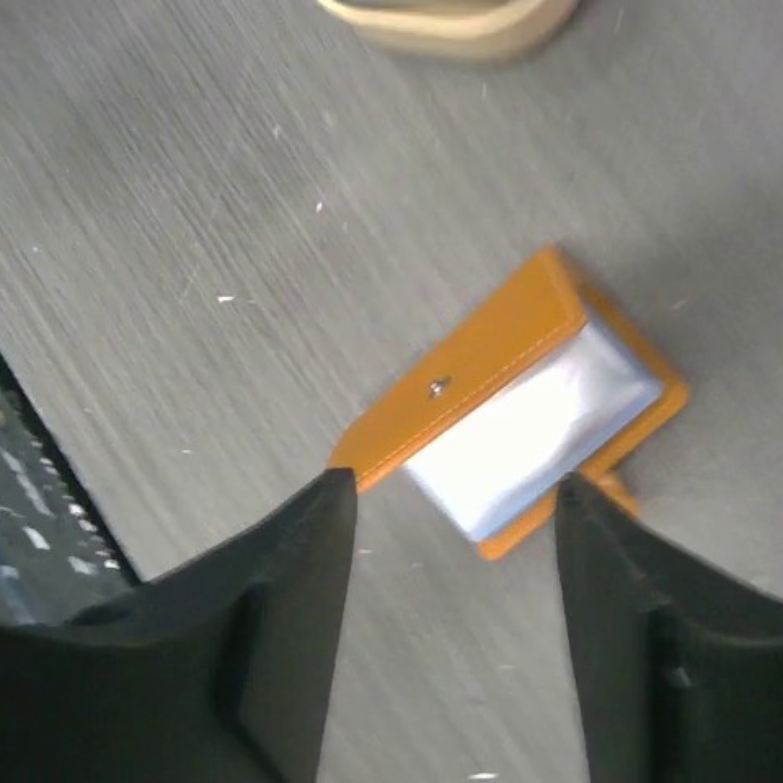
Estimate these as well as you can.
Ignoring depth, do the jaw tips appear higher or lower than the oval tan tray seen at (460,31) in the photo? lower
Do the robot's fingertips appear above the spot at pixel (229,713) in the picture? yes
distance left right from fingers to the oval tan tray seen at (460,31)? right: 0.002m
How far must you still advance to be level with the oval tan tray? ~0.145m
